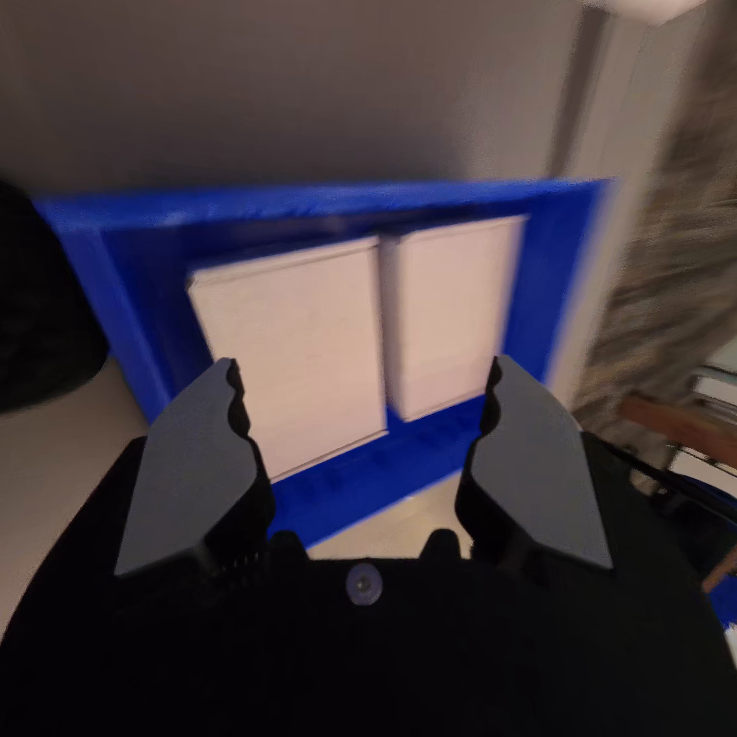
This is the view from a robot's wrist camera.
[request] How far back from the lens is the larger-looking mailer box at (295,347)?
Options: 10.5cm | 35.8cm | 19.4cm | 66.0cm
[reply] 19.4cm
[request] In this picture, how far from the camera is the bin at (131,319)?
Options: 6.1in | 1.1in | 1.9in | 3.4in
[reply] 6.1in
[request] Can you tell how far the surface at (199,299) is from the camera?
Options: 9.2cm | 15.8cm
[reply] 15.8cm
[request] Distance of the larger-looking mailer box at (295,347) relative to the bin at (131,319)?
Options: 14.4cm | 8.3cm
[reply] 8.3cm
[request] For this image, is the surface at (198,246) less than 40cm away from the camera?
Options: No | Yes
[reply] Yes
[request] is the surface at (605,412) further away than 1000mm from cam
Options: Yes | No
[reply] Yes
